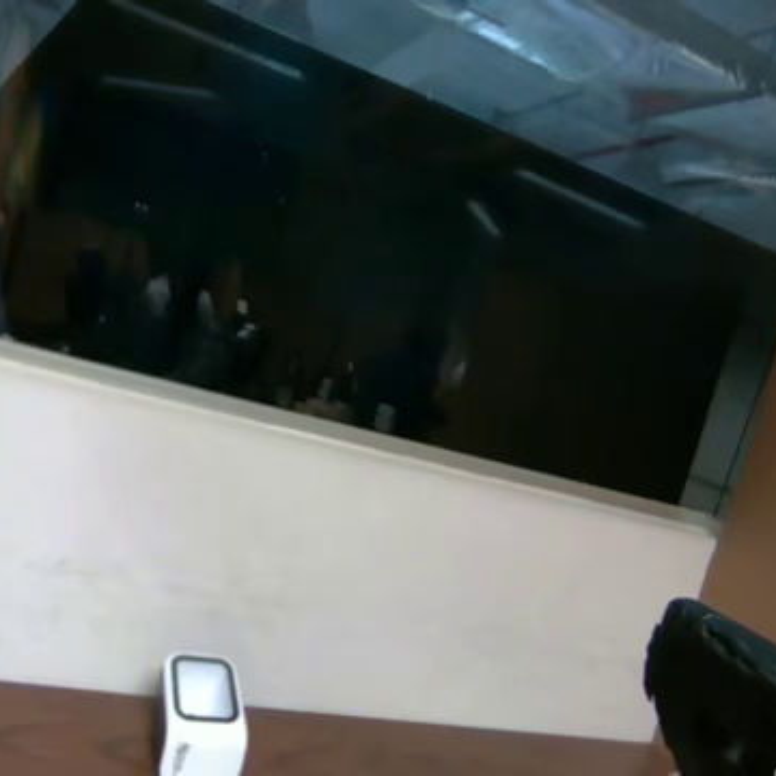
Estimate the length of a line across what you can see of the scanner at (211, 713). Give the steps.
Physical size ≈ 8.6 cm
Edges: (162, 713), (244, 713)
Size in the image = 244 - 162 = 82 px
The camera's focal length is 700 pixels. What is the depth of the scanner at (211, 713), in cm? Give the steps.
Distance = focal length * physical size / size in the image = 700 * 8.6 / 82 = 73.4 cm
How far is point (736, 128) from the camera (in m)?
1.080
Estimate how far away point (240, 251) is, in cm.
84.6
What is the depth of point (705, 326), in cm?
111.2
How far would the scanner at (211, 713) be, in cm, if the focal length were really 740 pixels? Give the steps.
Distance = focal length * physical size / size in the image = 740 * 8.6 / 82 = 77.6 cm
